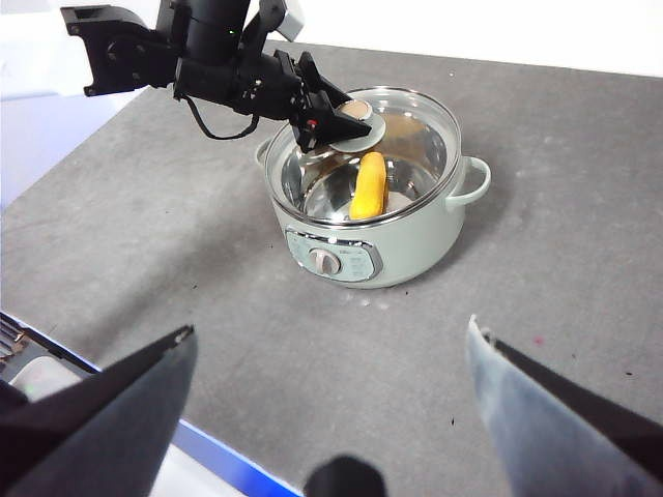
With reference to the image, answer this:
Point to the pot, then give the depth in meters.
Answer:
[372,233], 0.499 meters

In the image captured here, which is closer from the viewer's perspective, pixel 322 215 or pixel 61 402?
pixel 61 402

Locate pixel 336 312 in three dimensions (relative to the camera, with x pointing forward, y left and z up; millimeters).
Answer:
(591, 5, -83)

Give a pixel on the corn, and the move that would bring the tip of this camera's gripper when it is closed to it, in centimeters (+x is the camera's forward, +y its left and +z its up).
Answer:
(369, 186), offset (46.8, -3.8, 10.4)

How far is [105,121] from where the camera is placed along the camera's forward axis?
3.258ft

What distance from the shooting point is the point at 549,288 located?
55.2 centimetres

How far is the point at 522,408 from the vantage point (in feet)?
0.343

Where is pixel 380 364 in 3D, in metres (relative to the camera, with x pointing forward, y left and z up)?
(0.536, -0.047, -0.136)

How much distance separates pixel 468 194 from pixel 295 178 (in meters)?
0.233

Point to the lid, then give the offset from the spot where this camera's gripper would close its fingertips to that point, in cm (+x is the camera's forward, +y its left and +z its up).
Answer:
(413,140), offset (46.8, -9.6, 16.4)

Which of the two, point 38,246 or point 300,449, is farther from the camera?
point 38,246

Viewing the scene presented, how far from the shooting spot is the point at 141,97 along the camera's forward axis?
1.010m

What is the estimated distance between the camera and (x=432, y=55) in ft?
2.939

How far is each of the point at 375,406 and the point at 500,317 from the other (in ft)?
0.582

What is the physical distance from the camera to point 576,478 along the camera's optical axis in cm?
8.7

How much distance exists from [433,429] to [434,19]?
2.314ft

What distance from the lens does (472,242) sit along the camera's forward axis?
0.614 meters

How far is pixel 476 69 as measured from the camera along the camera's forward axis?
0.839 metres

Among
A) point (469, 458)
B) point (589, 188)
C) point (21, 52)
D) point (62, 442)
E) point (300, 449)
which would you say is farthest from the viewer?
point (589, 188)

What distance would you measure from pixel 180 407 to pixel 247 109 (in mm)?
385
